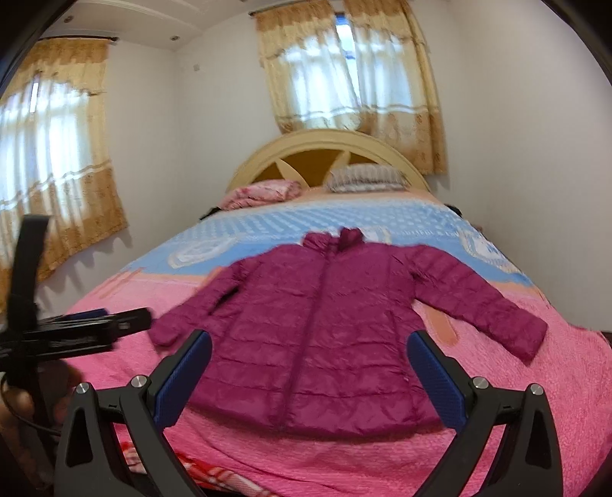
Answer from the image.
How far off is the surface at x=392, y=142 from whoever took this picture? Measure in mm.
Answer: Looks like 1669 mm.
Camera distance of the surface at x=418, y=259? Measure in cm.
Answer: Around 51.3 cm.
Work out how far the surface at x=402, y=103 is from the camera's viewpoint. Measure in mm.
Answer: Close to 1488 mm.
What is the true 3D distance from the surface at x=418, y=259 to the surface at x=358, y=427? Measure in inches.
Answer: I get 16.1 in.
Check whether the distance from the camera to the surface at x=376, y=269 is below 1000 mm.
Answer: yes
